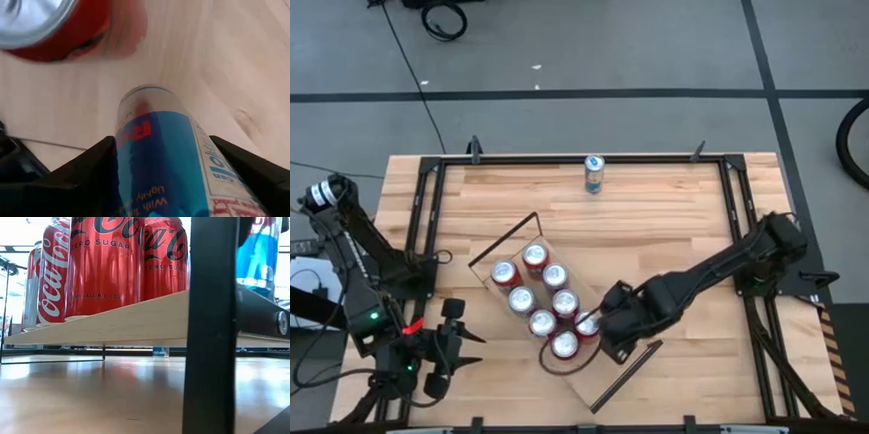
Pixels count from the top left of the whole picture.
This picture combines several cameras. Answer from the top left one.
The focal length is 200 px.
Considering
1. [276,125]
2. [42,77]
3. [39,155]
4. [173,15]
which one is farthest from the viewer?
[39,155]

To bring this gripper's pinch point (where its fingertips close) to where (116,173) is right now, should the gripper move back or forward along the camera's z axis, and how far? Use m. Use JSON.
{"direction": "back", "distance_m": 0.036}

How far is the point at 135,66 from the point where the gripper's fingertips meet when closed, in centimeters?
9.6

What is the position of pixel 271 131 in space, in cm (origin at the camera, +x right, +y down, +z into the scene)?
(14.5, 2.7, 22.3)

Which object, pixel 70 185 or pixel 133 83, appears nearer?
pixel 70 185

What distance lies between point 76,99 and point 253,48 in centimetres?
19.1

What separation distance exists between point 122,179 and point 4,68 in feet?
0.85

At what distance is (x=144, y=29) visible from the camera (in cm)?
17.5

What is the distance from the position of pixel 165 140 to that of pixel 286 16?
20.7 centimetres

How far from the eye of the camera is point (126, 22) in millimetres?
176

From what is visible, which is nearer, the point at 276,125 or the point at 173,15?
the point at 173,15

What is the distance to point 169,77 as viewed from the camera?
0.18 m

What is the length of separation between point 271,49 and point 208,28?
0.07 m

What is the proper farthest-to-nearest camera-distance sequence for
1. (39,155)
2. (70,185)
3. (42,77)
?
(39,155) → (42,77) → (70,185)

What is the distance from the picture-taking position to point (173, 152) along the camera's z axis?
68mm

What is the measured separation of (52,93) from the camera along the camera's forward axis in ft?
0.65

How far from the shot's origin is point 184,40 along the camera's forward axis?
0.17 m

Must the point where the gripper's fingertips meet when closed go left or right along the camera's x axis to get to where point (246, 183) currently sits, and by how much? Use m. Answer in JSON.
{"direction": "right", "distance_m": 0.026}

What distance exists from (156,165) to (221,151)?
37mm

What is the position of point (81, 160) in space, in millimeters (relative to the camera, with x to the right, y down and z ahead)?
(-25, 20, 76)

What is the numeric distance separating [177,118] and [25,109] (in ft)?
0.61

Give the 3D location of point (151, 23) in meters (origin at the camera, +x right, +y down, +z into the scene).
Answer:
(0.006, -0.075, 0.173)

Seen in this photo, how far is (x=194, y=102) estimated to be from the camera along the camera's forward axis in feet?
0.74

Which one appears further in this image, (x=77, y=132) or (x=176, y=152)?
(x=77, y=132)

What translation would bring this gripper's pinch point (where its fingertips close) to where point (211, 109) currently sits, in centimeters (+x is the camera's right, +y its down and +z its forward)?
(6.5, -1.9, 11.6)

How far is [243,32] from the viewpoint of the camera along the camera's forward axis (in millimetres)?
202

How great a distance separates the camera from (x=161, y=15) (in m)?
0.17
